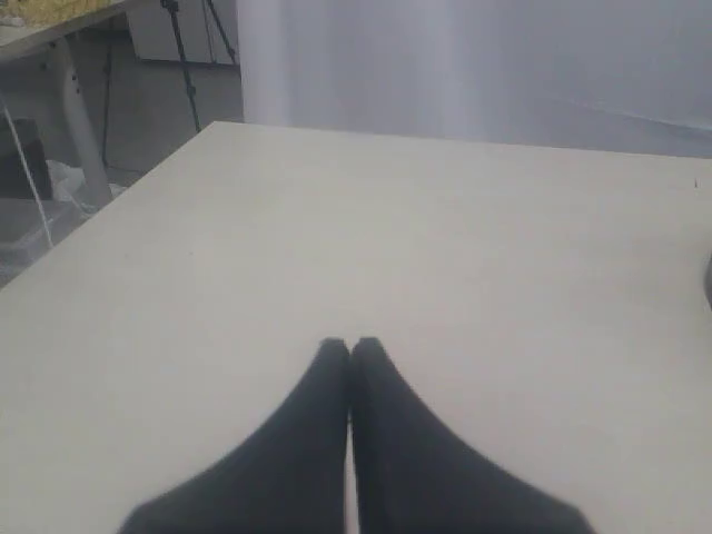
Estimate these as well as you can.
Along the viewing direction, how far away is the surface at 195,446? (in mm)
approximately 313 mm
How far from the camera would you say the surface at 68,176 is? (in mm)
approximately 1783 mm
Please tell me the depth of the surface at 583,58 as seen from the camera. (in mm)
approximately 788 mm
What is the distance between the camera and the surface at 241,35? (in mm)
approximately 796 mm
Estimate the true distance between the surface at 561,333 and the surface at 68,176. (in mm)
approximately 1782 mm
What depth would a depth sensor at the camera report for the surface at 561,333? (in mm)
approximately 380 mm
